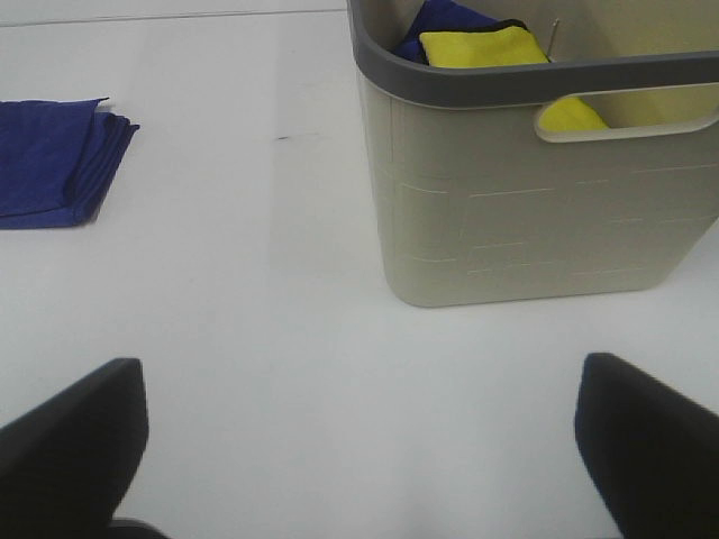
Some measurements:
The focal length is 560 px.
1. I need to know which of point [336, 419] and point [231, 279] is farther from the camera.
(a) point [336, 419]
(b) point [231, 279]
b
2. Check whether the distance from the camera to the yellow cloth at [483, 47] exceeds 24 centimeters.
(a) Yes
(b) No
a
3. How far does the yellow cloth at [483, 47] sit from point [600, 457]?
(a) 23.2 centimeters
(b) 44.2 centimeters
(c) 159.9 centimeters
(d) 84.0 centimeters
b
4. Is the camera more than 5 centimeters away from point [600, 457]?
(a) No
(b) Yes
b
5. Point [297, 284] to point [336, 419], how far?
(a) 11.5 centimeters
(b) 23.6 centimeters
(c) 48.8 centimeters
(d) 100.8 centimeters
a
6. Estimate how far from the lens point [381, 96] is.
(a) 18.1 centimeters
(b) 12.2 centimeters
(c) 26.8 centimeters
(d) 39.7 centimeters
c
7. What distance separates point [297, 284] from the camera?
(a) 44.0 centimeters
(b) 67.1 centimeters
a
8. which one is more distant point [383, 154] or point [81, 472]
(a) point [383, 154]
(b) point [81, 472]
a
